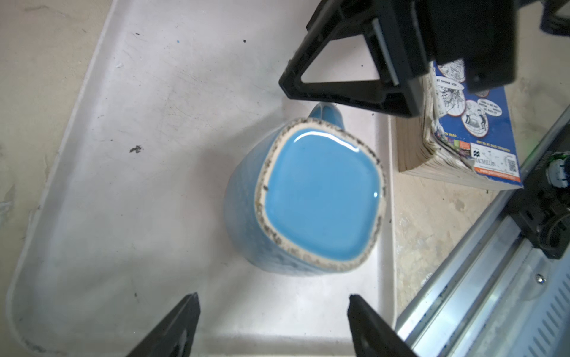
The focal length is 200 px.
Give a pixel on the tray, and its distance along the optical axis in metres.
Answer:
(154,155), 0.163 metres

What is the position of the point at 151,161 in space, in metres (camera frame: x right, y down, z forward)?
(-0.099, -0.008, 0.162)

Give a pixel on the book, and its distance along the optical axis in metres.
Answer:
(475, 136), 0.202 metres

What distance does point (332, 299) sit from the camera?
0.166m

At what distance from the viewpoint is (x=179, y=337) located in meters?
0.074

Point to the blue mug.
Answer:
(321, 198)

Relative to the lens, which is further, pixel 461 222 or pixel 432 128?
pixel 461 222

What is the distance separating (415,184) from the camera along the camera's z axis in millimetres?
210

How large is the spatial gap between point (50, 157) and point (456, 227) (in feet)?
1.224

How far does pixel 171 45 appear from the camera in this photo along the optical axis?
0.186 meters

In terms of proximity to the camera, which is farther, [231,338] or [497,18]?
[231,338]

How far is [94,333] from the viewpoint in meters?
0.132

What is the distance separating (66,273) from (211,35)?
0.216m

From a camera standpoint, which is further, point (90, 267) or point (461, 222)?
point (461, 222)

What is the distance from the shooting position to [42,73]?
0.533 feet

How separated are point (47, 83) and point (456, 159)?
1.166 feet

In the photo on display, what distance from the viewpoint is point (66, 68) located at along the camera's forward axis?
167 millimetres

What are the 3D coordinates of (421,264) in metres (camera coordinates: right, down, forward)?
(0.143, 0.083, 0.193)

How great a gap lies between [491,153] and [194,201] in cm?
29.2

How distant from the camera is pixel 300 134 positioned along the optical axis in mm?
84
